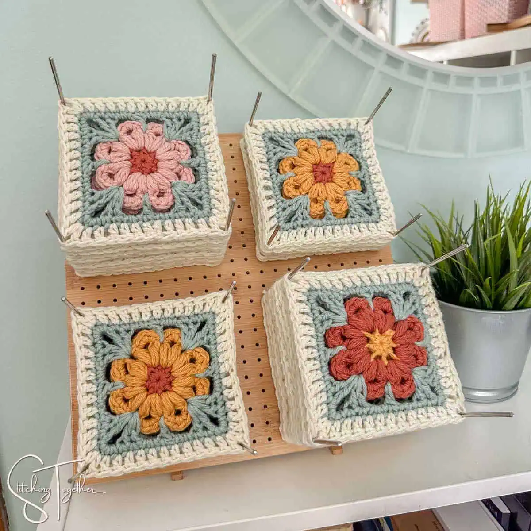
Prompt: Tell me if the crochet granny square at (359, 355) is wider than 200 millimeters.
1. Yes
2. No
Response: 2. No

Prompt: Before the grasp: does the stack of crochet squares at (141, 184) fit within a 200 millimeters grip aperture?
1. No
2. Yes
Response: 2. Yes

